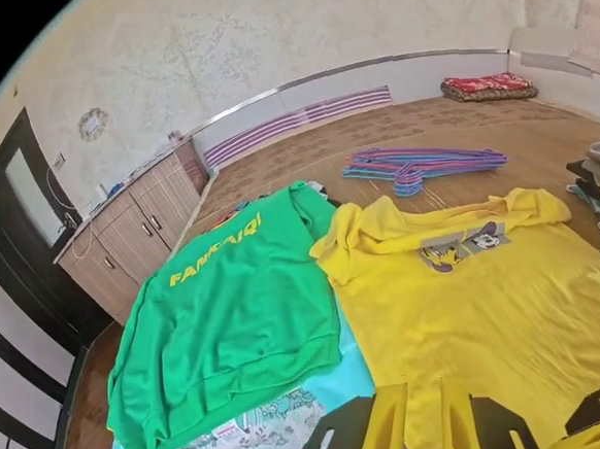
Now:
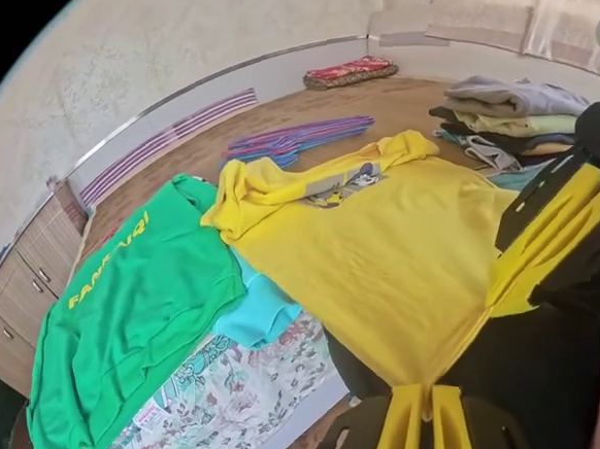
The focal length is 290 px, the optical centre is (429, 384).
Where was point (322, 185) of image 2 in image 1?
[439, 240]
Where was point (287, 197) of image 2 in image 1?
[401, 247]
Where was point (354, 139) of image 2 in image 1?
[483, 177]
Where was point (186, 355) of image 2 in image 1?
[272, 396]
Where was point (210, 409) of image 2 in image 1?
[286, 436]
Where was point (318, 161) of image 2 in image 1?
[441, 200]
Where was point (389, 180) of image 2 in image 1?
[510, 247]
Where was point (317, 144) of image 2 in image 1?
[444, 174]
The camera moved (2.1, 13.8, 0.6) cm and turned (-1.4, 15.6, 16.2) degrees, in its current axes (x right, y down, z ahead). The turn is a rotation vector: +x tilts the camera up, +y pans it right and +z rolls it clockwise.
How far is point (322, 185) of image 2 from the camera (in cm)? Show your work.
In image 1: (439, 240)
Lens distortion: too large to triangulate
Depth by eye ≈ 47.8 cm
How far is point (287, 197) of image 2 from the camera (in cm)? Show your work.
In image 1: (401, 247)
Lens distortion: too large to triangulate
Depth by eye ≈ 44.2 cm
